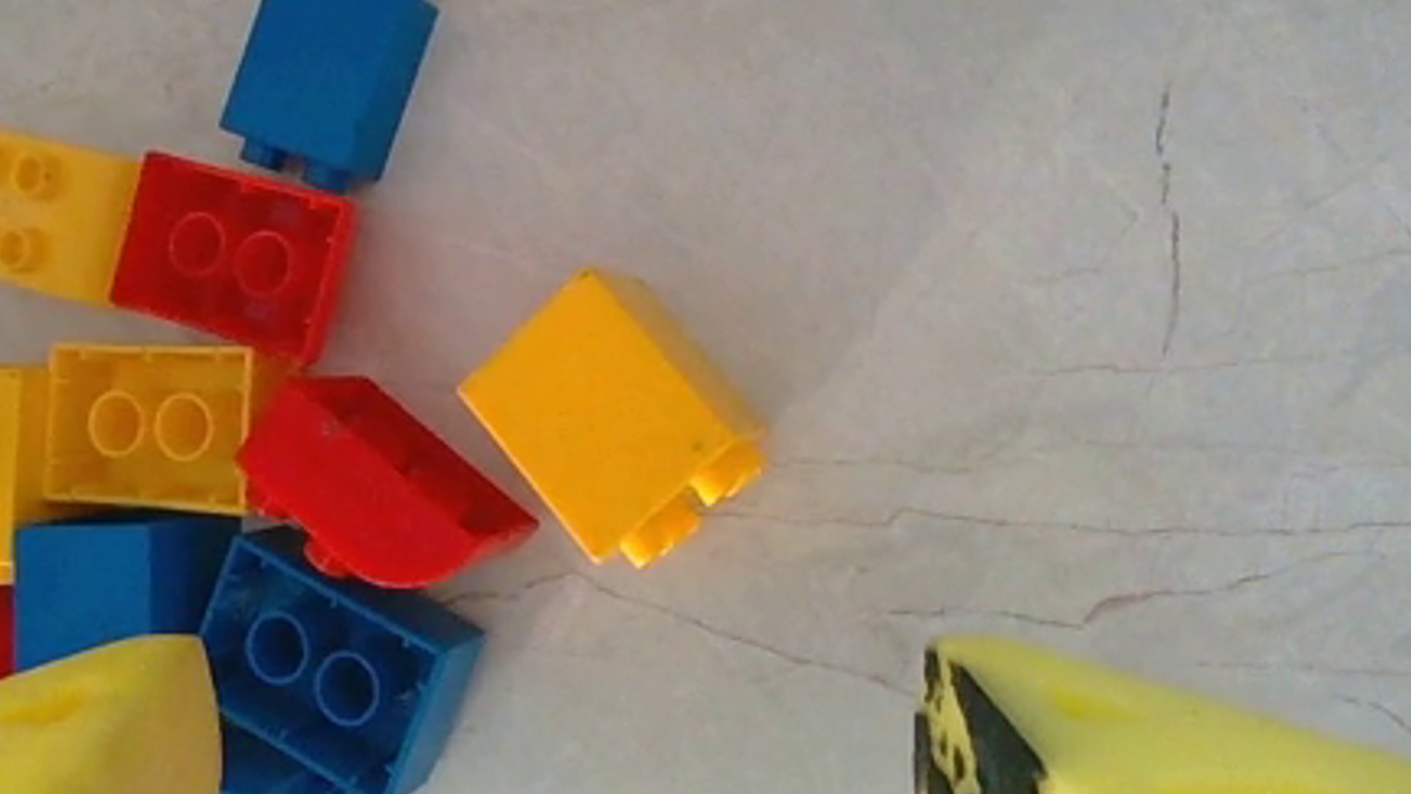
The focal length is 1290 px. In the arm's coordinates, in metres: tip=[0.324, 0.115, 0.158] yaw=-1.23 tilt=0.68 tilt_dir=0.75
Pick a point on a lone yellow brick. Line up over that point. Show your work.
Lone yellow brick: pixel (612, 416)
Where the gripper would land: (815, 536)
Error right in the picture ≈ -0.028 m
Error up in the picture ≈ 0.022 m
Picture right, in the arm's axes = (cos(yaw), sin(yaw)) = (cos(-1.23), sin(-1.23)) = (0.334, -0.942)
Picture up, in the arm's axes = (-sin(yaw), cos(yaw)) = (0.942, 0.334)
Move = error right × picture right + error up × picture up = -0.028 × (0.334, -0.942) + 0.022 × (0.942, 0.334) = (0.011, 0.034) m
New position = tip + move = (0.324, 0.115) + (0.011, 0.034) = (0.335, 0.149) m
Length of the move = √(0.011² + 0.034²) = 0.036 m
Already lined up (within 0.02 m)? 0.036 ≥ 0.02, so no
